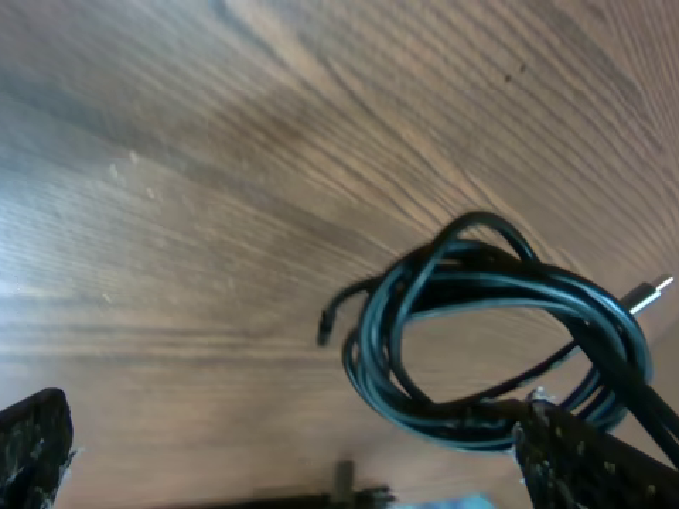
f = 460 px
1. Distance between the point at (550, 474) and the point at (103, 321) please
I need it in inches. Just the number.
8.8
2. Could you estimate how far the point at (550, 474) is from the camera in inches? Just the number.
3.4
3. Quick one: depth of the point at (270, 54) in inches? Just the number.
7.9
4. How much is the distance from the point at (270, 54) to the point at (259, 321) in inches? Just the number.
6.6
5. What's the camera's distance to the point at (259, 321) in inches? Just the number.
11.8
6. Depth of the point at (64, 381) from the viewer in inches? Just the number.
9.8
